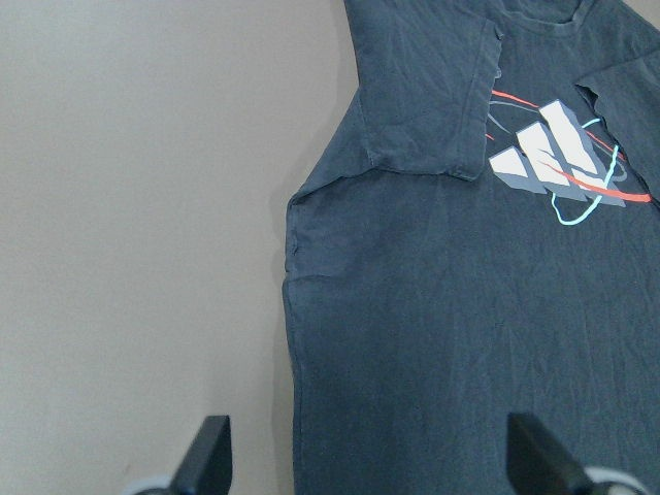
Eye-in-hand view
Camera-to-point 619,471 range? (in m)
Answer: ~0.351m
If I'm looking through this camera, how far away is point 356,141? (in m)
Answer: ~0.337m
What's the depth to point 238,364? (in m)
Answer: ~0.280m
What's the length of the vector from point 619,471 to point 125,366? (in m)
Answer: ~0.350m
Of the two, point 125,366 and point 588,399, which one is farther back?
Answer: Point 588,399
